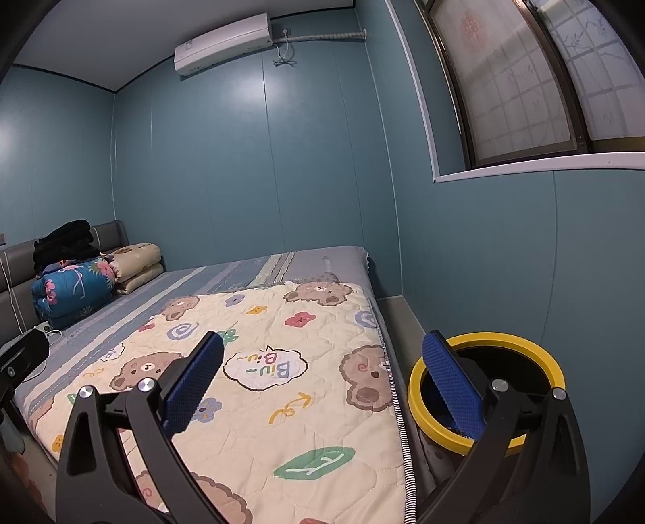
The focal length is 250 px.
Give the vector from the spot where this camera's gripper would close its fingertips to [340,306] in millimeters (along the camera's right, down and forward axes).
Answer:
(45, 94, 583)

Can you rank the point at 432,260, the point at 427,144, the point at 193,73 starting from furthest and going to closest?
the point at 193,73 → the point at 432,260 → the point at 427,144

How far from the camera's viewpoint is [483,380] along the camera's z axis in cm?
7.1

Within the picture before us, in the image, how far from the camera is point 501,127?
60.8 centimetres

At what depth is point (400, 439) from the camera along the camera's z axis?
26.0 cm

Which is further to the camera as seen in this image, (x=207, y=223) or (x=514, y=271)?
(x=207, y=223)

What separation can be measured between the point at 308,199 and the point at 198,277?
985 mm

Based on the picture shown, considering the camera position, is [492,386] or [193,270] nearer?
[492,386]

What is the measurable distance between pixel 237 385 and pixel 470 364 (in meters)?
0.480

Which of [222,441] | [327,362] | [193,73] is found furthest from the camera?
[193,73]

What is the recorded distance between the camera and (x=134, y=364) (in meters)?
0.503

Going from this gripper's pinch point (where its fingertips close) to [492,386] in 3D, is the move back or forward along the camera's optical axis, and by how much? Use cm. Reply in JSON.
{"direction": "back", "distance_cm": 6.5}

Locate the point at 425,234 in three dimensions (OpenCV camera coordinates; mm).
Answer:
(528, -138, 1212)

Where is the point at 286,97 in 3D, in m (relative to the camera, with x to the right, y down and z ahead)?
(-0.296, -1.284, 1.623)

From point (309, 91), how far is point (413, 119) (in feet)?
3.325

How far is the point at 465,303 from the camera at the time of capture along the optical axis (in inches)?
31.74

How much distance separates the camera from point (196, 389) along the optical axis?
0.267 feet

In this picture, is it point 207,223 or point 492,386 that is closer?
point 492,386

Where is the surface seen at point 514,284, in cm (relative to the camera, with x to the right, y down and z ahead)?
(48.6, 6.0, 49.1)

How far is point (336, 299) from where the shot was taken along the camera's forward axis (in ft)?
2.501

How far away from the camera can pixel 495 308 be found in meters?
0.591

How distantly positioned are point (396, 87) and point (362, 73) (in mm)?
658

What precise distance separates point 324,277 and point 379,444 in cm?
77.3

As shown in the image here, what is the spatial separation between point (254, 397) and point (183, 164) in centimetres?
207.2

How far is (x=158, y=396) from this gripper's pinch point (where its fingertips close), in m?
0.090

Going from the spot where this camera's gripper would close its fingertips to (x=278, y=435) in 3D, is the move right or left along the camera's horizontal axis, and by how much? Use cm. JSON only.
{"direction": "left", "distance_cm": 7.0}

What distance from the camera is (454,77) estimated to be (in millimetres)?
766
